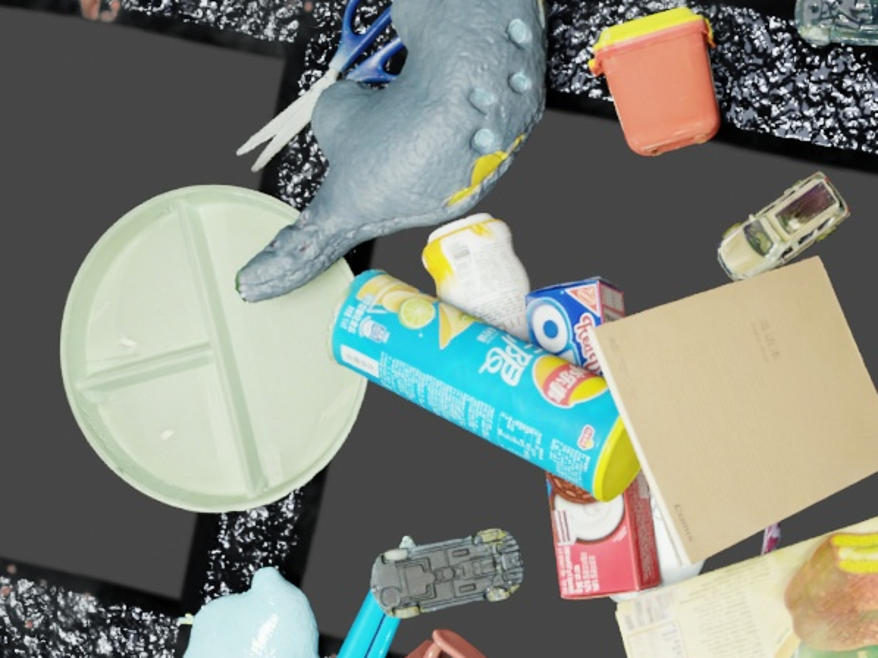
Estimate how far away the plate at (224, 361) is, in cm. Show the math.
Edges: (212, 184), (212, 514)
Physical span across the view ~ 23.4 cm
Apparent span = 514 - 184 = 330 px
Focal length ~ 1350 px
Distance = focal length * physical span / apparent span = 1350 * 23.4 / 330 = 95.7 cm
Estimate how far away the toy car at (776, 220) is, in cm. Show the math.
Edges: (723, 270), (838, 191)
Physical span across the view ~ 9.3 cm
Apparent span = sqrt((838 - 723)**2 + (270 - 191)**2) = 140 px
Distance = focal length * physical span / apparent span = 1350 * 9.3 / 140 = 89.7 cm
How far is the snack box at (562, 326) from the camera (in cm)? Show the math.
Edges: (566, 283), (611, 597)
Physical span across the view ~ 21.1 cm
Apparent span = sqrt((611 - 566)**2 + (597 - 283)**2) = 317 px
Distance = focal length * physical span / apparent span = 1350 * 21.1 / 317 = 89.9 cm
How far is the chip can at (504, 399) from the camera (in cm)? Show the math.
Edges: (337, 310), (639, 469)
Physical span across the view ~ 21.5 cm
Apparent span = sqrt((639 - 337)**2 + (469 - 310)**2) = 341 px
Distance = focal length * physical span / apparent span = 1350 * 21.5 / 341 = 85.1 cm
